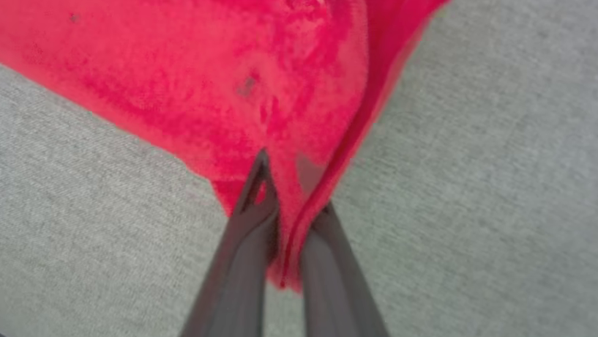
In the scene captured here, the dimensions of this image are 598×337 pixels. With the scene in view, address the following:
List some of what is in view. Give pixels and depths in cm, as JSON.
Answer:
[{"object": "red garment", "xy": [141, 23], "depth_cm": 12.5}]

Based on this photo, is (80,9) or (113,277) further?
(113,277)

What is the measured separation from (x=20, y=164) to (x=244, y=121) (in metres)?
0.099

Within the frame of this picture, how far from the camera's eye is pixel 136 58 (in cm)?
12.7

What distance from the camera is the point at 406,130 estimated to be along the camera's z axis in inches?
5.27

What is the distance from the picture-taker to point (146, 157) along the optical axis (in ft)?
0.452

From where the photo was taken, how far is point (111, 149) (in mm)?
138

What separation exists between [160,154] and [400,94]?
0.307 feet

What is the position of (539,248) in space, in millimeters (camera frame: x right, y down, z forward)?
(90, 30, 141)

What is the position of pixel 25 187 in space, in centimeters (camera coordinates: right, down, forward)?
(-11.5, 0.8, 14.4)

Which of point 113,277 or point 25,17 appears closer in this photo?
point 25,17

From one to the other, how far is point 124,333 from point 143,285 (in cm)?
2.6

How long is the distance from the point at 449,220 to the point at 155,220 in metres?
0.113

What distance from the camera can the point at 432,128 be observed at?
13.4 cm

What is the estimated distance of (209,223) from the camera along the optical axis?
0.142m

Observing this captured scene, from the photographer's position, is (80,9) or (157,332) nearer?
(80,9)

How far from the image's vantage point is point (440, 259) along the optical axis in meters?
0.142

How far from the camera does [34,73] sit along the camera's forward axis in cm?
13.2
